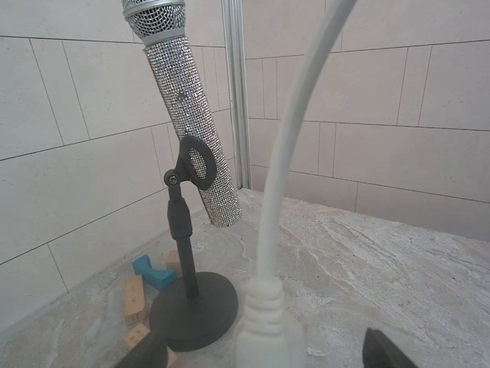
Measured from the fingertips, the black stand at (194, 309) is two hundred sixty-seven millimetres away.
